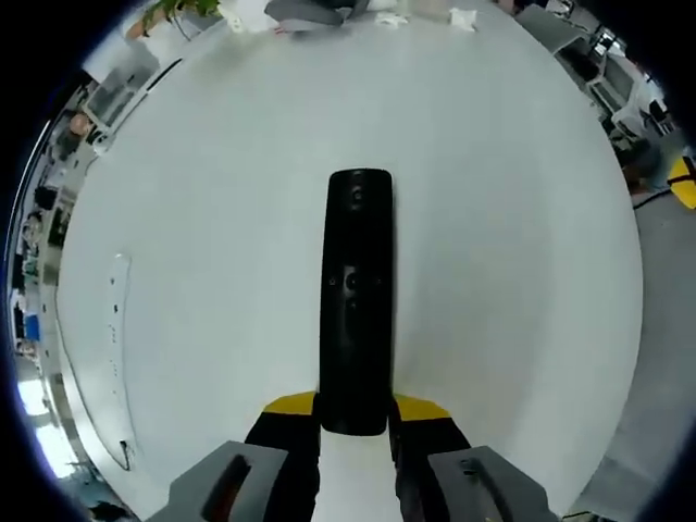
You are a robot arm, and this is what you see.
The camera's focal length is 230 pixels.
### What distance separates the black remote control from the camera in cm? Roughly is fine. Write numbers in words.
Eleven centimetres

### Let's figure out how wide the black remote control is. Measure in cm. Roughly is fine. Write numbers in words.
Four centimetres

